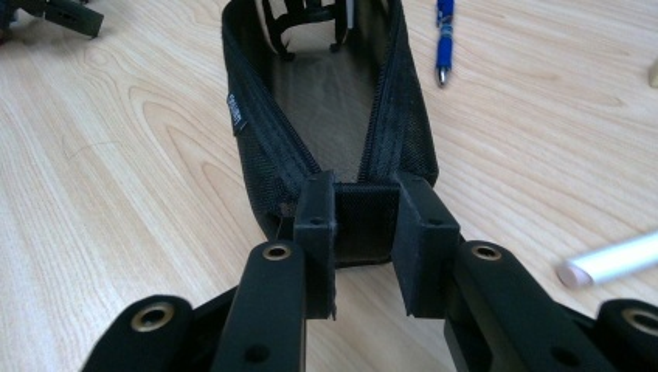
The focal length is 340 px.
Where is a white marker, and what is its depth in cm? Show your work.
Location: (613, 258)
Edge pixels: (605, 247), (615, 278)
Apparent size = √((615 - 605)² + (278 - 247)²) = 33 px
Actual size ≈ 1.3 cm
Distance from the camera = focal length × actual size / apparent size = 340 × 1.3 / 33 = 13.4 cm
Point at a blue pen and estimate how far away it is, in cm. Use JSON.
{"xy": [446, 34], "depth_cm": 26.7}
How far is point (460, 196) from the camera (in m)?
0.182
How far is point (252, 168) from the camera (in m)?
0.129
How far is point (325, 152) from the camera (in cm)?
20.4
